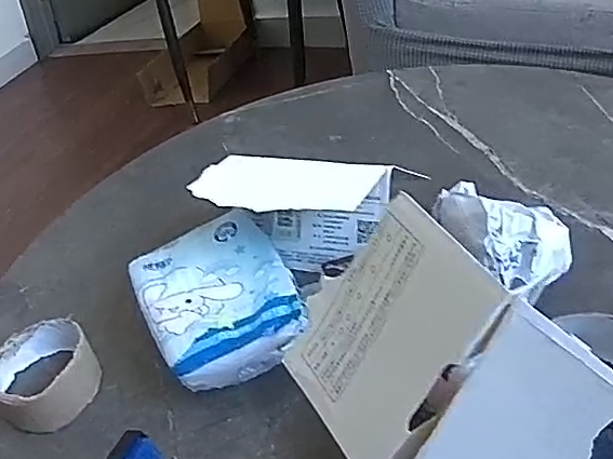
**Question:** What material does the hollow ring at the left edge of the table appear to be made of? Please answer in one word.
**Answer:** Cardboard

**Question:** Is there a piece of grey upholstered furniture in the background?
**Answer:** Yes, there is.

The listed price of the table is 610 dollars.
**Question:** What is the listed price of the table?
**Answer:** The listed price of the table is 610 dollars.

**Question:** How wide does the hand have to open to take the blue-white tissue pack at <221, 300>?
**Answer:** 58 mm

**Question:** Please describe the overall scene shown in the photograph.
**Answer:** A dark, rounded table with pale veins holds a plastic-wrapped pack with a rabbit-like drawing, opened packaging, a crumpled wrapper and a hollow ring. Behind the table are a grey upholstered seat, a reddish-brown floor and an open brown box.

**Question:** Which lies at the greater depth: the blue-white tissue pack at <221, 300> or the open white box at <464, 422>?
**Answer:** the blue-white tissue pack

